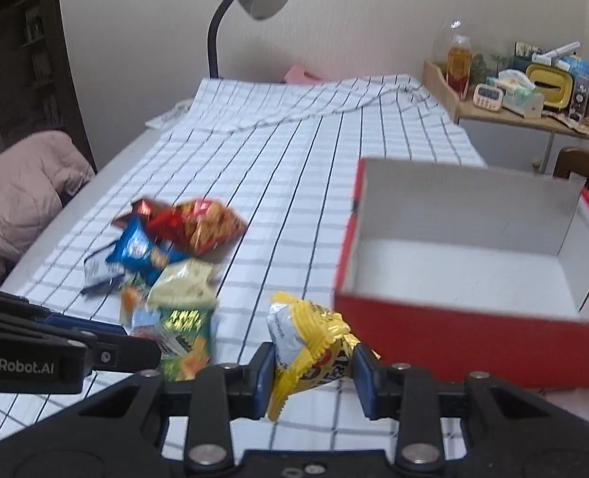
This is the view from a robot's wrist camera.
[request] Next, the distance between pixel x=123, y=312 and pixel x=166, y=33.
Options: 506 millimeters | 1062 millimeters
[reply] 1062 millimeters
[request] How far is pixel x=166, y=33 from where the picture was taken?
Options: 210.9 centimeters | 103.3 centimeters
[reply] 103.3 centimeters
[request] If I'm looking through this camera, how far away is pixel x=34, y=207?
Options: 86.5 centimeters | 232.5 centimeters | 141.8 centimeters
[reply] 86.5 centimeters
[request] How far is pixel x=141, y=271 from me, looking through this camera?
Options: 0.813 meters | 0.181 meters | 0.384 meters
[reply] 0.384 meters
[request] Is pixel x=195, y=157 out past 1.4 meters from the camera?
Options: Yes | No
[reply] No
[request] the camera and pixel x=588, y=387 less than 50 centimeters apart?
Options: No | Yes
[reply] Yes
